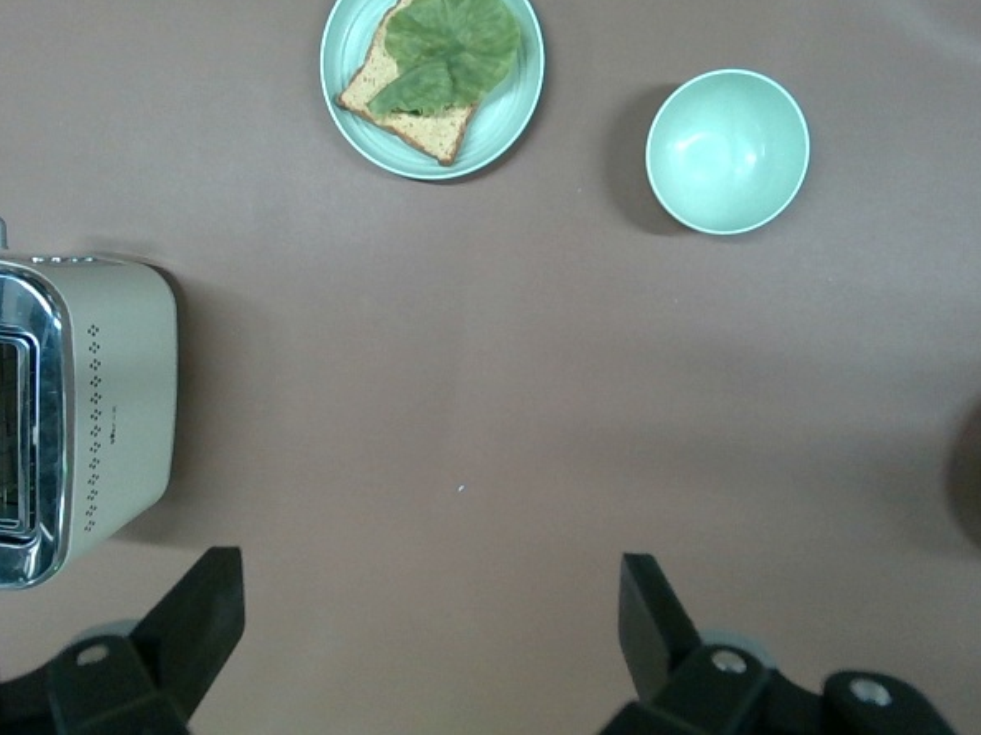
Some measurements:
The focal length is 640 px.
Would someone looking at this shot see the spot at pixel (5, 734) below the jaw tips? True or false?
True.
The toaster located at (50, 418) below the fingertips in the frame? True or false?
False.
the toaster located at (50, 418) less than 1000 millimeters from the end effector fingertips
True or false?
True.
